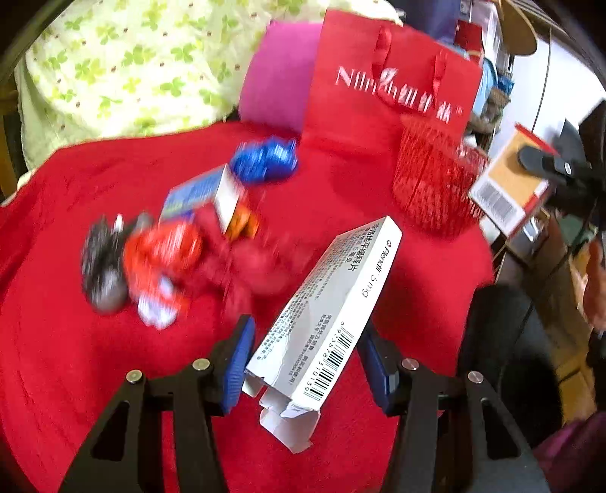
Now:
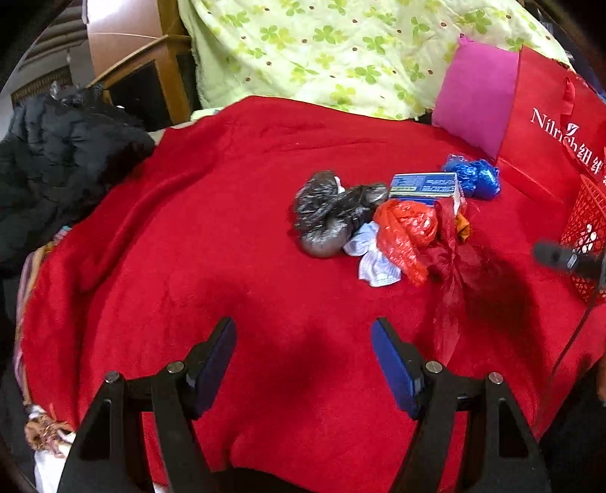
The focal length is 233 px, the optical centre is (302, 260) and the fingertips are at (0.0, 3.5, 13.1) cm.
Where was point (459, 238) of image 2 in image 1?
[242, 236]
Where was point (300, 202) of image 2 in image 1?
[83, 260]
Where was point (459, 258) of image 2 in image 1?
[237, 260]
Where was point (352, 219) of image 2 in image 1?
[118, 265]
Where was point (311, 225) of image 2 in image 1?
[90, 283]
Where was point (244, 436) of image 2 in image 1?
out of view
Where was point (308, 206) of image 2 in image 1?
[86, 263]
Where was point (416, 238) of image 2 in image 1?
[168, 263]
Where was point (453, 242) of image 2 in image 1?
[225, 246]
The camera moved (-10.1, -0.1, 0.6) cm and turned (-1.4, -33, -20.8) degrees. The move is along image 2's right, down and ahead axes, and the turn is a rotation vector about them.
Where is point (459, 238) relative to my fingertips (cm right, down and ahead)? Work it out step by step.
In image 1: (242, 236)
Lens distortion: too large to triangulate
Depth: about 24.8 cm
Right of the camera: about 20.1 cm
Down from the camera: about -2.8 cm
Offset = (right, down, depth) - fingertips = (20.1, -2.8, 24.8) - (0.0, 3.5, 13.1) = (20.1, -6.3, 11.7) cm
Between the fingers? no
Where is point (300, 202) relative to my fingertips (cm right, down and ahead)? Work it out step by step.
In image 1: (83, 260)
Lens distortion: too large to triangulate
Depth: about 27.9 cm
Right of the camera: about -0.3 cm
Down from the camera: about -7.1 cm
Offset = (right, down, depth) - fingertips = (-0.3, -7.1, 27.9) - (0.0, 3.5, 13.1) = (-0.3, -10.6, 14.8) cm
Between the fingers? no
